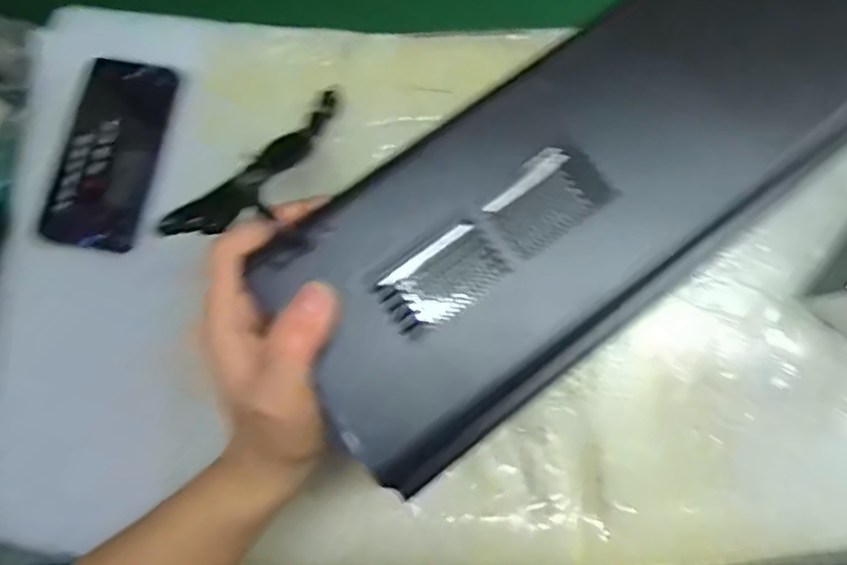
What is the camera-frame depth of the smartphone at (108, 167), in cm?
50.1
